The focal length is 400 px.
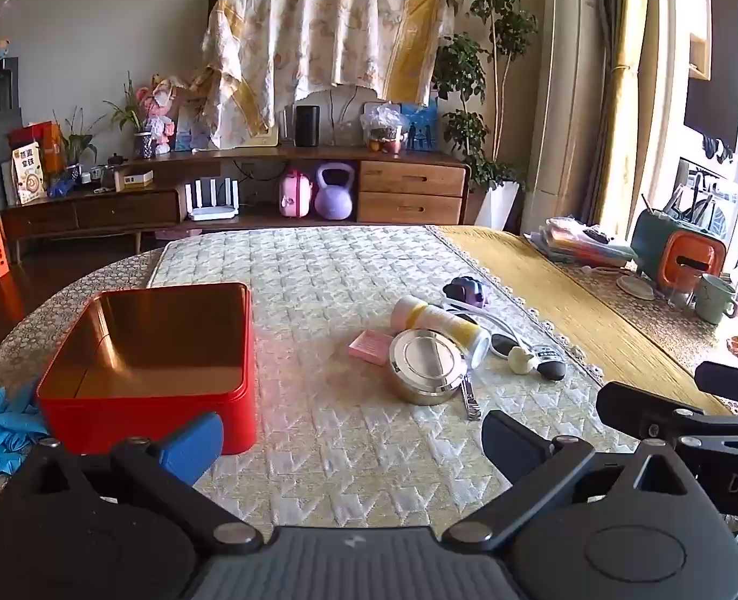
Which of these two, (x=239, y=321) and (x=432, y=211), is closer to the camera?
(x=239, y=321)

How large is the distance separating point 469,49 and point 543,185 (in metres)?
0.764

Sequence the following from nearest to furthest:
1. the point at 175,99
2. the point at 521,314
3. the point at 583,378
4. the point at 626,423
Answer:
the point at 626,423 < the point at 583,378 < the point at 521,314 < the point at 175,99

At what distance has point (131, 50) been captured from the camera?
5.006 feet

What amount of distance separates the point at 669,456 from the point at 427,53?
2030 millimetres

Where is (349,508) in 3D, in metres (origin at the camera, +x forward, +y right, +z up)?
(0.256, -0.013, -0.145)

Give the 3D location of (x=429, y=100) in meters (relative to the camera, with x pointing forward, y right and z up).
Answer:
(1.831, 0.310, 0.995)

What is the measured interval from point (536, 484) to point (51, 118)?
2.610 meters

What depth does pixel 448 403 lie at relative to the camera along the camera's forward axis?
0.363 meters

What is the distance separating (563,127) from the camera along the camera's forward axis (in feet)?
5.471

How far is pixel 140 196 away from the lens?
161.7 centimetres

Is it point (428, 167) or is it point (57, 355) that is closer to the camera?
point (57, 355)

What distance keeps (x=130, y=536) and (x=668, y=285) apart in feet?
2.820

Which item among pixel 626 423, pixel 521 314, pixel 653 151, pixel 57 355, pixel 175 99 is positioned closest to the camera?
pixel 626 423

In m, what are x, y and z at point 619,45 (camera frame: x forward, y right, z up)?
(1.293, 1.141, 1.161)

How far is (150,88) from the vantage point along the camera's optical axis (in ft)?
5.294

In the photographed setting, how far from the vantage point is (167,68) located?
1608mm

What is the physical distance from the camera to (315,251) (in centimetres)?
66.3

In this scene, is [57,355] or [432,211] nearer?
[57,355]

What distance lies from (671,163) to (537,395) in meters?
1.917

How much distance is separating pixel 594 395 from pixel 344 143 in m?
1.887

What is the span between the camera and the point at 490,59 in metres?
1.665

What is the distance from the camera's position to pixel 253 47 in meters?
1.583
